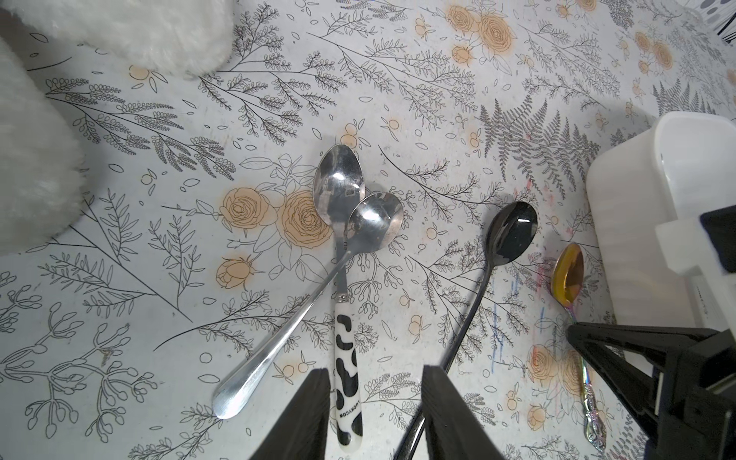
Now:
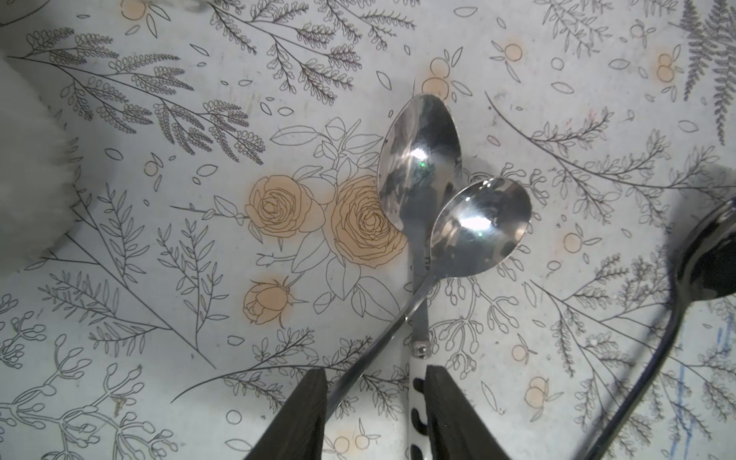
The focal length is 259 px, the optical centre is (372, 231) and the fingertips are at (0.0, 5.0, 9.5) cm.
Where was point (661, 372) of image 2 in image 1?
[484, 308]
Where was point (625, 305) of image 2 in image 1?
[462, 269]
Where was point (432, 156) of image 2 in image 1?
[346, 179]
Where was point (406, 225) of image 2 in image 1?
[332, 222]
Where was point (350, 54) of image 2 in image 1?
[295, 116]
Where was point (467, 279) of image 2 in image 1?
[370, 255]
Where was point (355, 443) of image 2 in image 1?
[298, 369]
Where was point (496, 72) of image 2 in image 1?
[384, 134]
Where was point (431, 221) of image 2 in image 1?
[347, 219]
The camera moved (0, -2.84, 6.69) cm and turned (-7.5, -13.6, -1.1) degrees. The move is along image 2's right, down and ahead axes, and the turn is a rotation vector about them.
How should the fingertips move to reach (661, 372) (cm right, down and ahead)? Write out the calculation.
Same point in image 1: (484, 308)
Lens distortion: small
Without the rotation = (484, 308) rotated by (7.5, 13.6, 1.1) degrees = (560, 283)
Parallax in x = 560 − 661 = -101 px
Pixels from centre = 560 − 372 = 188 px
Depth = (focal length × move right − pixels from centre × move ahead) / parallax = (259 × 0 − 188 × 6.69) / (-101) = (0 − 1257.72) / (-101) = -1257.72 / (-101) = 12.5 cm
Right of the camera ≈ 14.0 cm
Down from the camera ≈ 6.4 cm
Offset = (right, down, depth) − fingertips = (14.0, 6.4, 12.5) − (0.0, 5.0, 9.5) = (14.0, 1.4, 3.0) cm
Would the fingertips close on that exact spot? no
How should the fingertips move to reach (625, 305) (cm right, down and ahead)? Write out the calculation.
Same point in image 1: (462, 269)
Lens distortion: small
Without the rotation = (462, 269) rotated by (7.5, 13.6, 1.1) degrees = (537, 240)
Parallax in x = 537 − 625 = -88 px
Pixels from centre = 537 − 372 = 165 px
Depth = (focal length × move right − pixels from centre × move ahead) / parallax = (259 × 0 − 165 × 6.69) / (-88) = (0 − 1103.85) / (-88) = -1103.85 / (-88) = 12.5 cm
Right of the camera ≈ 12.2 cm
Down from the camera ≈ 3.4 cm
Offset = (right, down, depth) − fingertips = (12.2, 3.4, 12.5) − (0.0, 5.0, 9.5) = (12.2, -1.6, 3.0) cm
Would the fingertips close on that exact spot? no
